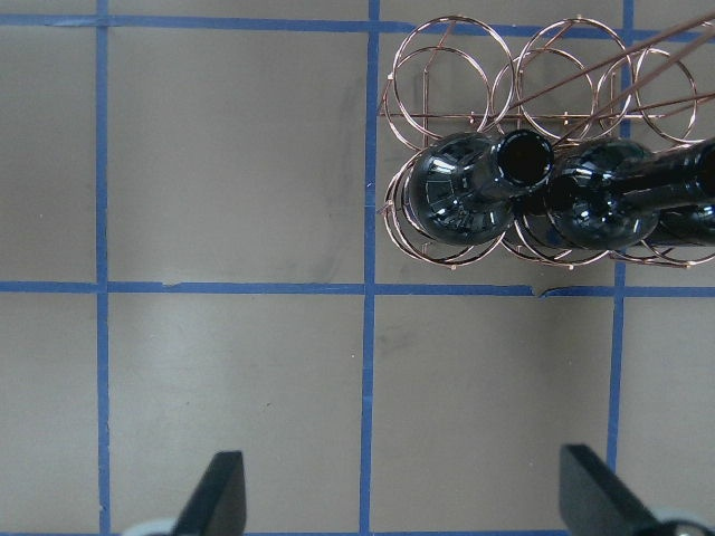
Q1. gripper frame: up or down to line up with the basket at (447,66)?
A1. up

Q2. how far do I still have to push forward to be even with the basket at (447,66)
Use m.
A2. approximately 0.334m

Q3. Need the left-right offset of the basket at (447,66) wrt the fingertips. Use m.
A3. right by 0.067m

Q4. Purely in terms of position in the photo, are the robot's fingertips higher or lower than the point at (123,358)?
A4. lower

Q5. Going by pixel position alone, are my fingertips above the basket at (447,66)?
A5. no

